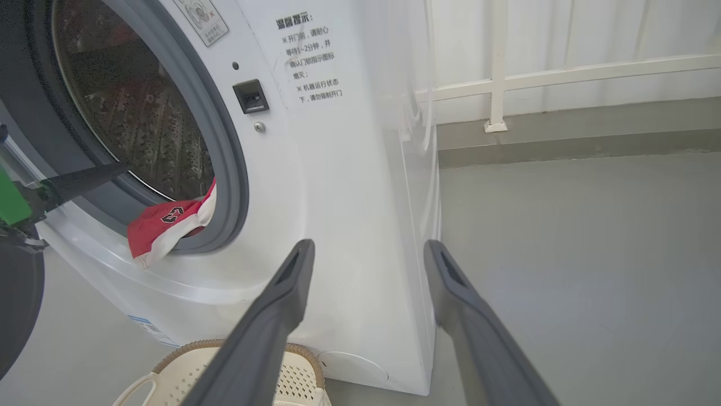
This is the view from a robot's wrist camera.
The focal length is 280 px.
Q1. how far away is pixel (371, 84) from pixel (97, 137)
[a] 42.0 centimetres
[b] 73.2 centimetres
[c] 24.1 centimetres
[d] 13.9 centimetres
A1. a

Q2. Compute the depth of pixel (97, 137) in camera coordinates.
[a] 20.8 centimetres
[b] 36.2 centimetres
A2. b

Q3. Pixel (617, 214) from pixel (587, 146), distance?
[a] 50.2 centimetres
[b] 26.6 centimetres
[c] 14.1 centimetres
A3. b

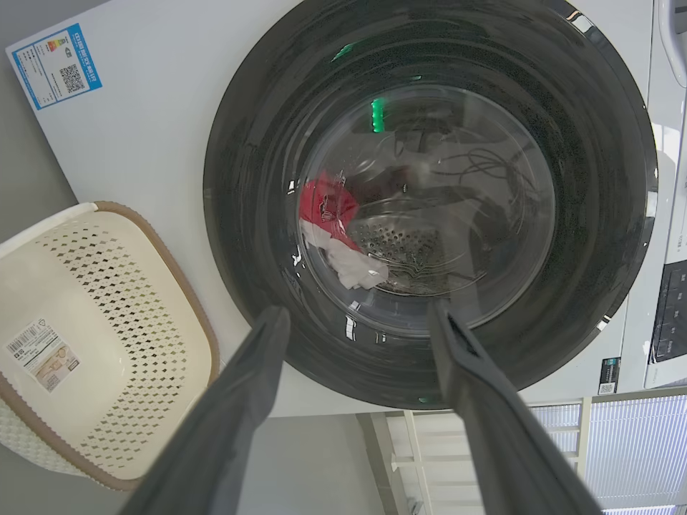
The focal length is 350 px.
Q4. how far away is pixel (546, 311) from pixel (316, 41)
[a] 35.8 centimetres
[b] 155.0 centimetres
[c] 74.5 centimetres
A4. a

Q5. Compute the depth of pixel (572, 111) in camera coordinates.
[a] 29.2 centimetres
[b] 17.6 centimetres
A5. a

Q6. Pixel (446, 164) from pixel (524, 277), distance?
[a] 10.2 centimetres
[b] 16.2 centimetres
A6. b

